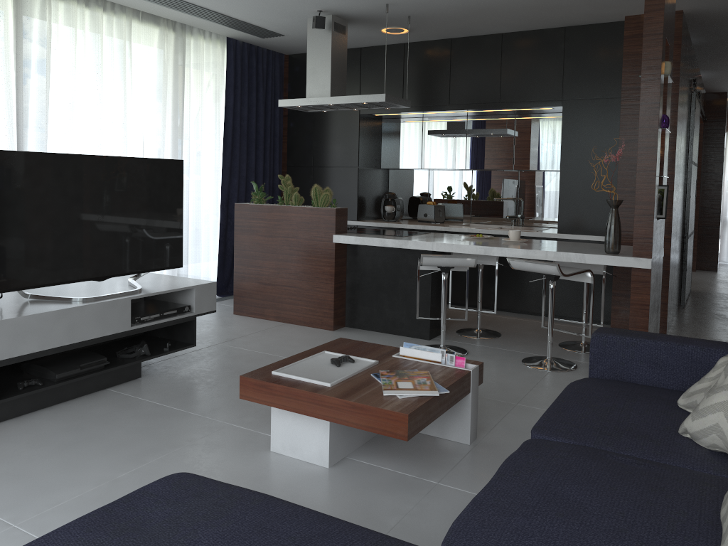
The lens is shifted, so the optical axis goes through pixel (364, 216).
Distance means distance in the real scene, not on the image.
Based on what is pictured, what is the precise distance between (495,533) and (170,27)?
5167 mm

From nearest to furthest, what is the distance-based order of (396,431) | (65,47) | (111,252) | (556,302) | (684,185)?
(396,431)
(111,252)
(65,47)
(556,302)
(684,185)

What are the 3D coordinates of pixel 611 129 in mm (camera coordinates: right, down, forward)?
(2074, -736, 5257)

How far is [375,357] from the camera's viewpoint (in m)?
2.99

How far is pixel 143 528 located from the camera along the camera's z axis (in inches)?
61.9

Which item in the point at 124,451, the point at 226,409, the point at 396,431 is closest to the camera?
the point at 396,431

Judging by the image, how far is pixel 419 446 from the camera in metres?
2.82

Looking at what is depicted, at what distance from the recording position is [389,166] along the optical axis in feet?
22.5

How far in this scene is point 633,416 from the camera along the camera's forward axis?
2364mm

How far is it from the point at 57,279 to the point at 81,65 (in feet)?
7.27

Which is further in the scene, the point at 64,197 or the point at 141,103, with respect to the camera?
the point at 141,103

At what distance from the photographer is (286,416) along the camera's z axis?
268 cm

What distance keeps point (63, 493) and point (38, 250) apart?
1377 mm

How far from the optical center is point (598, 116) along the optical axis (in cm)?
531

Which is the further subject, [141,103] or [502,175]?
[502,175]

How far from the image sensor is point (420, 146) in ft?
21.9

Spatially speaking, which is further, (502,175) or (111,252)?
(502,175)

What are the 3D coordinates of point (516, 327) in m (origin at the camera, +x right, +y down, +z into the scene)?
(1.26, 0.91, 5.20)

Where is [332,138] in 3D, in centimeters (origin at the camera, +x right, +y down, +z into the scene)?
(-34, -84, 667)

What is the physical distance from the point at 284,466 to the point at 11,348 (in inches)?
56.0

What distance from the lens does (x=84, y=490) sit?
7.70 feet

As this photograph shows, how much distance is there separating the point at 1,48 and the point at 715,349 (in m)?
4.70

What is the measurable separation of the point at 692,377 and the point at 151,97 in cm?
461
